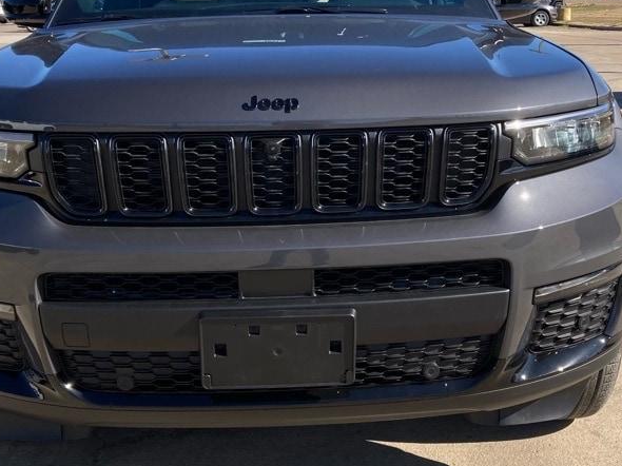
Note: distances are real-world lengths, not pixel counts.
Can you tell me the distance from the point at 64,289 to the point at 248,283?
0.45 metres

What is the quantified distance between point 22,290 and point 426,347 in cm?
99

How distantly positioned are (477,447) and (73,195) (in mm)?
1582

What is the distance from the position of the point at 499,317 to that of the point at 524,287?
0.32 feet

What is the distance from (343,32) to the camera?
2.65 meters

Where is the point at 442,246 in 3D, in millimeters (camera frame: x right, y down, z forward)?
(311, 31, 2015)

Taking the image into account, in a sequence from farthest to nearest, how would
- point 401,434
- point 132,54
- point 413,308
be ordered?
point 401,434
point 132,54
point 413,308

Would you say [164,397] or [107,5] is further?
[107,5]

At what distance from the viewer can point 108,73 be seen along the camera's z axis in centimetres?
220

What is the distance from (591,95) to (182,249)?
119cm

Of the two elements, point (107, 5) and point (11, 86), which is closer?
point (11, 86)

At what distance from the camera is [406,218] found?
2076 mm

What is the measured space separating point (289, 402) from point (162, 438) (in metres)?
0.97

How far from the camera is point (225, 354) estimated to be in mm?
2014

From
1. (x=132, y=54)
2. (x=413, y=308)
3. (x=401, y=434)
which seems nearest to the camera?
(x=413, y=308)

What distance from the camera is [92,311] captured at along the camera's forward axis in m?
2.01

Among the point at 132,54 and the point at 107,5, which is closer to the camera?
the point at 132,54

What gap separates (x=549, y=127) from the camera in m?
2.19

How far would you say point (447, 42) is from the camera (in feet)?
8.28

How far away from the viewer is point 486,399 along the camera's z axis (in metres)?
2.17

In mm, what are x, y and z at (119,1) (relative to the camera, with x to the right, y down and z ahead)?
(-771, -932, 3375)

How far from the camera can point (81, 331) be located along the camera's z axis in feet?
6.67

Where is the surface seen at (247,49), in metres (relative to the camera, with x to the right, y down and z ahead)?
(-0.18, -0.52, 2.38)
